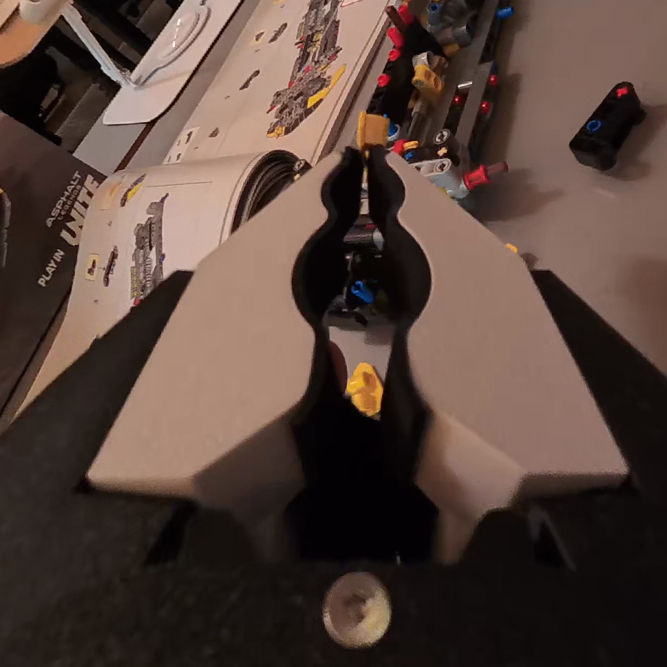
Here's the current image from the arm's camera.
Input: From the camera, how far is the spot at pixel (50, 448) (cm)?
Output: I'd say 7.4 centimetres.
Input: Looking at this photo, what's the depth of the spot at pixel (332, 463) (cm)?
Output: The depth is 20.6 centimetres.
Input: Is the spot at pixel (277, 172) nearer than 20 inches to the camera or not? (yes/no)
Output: Yes
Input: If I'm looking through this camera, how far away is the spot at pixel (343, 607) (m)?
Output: Looks like 0.057 metres.
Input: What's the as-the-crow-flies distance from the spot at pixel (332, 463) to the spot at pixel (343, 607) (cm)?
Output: The distance is about 15.0 centimetres.
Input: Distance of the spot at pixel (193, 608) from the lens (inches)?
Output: About 2.2 inches from the camera.
